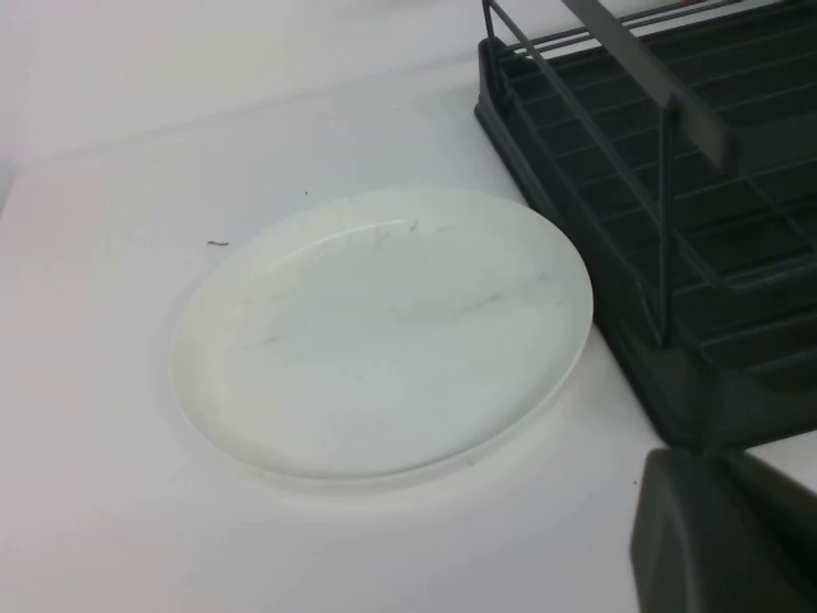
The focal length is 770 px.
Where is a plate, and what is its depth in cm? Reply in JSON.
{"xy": [392, 331], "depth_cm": 36.4}
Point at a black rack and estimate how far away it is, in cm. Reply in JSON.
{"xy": [665, 204], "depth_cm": 27.7}
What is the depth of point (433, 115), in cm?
51.3
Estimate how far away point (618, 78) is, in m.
0.499
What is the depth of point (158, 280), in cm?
42.4
